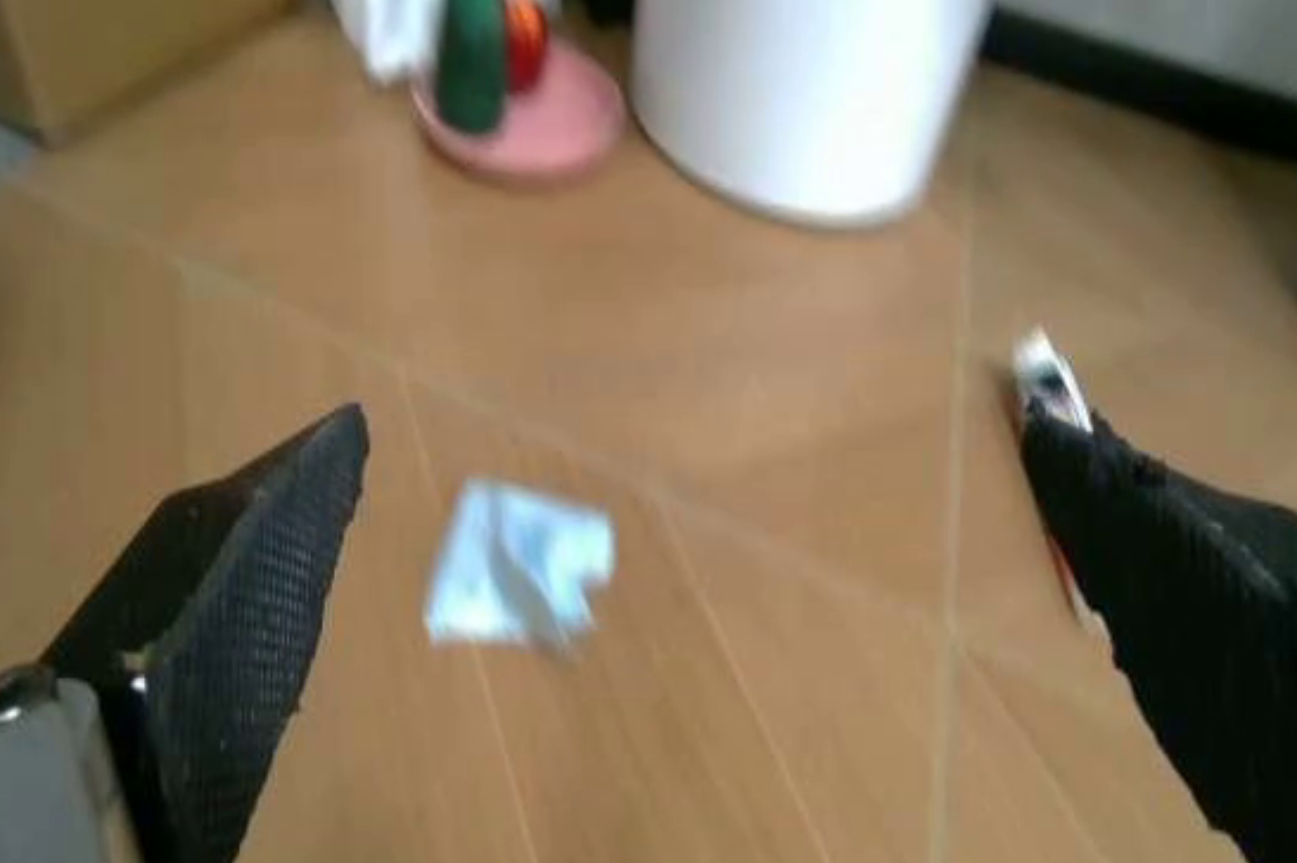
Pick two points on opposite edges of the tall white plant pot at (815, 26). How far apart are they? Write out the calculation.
Actual size ≈ 32.0 cm
Endpoints: (638, 13), (974, 38)
Size in the image = √((974 - 638)² + (38 - 13)²) = 337 px
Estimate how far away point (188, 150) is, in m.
0.701
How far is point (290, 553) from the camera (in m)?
0.090
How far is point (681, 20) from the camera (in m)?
0.721
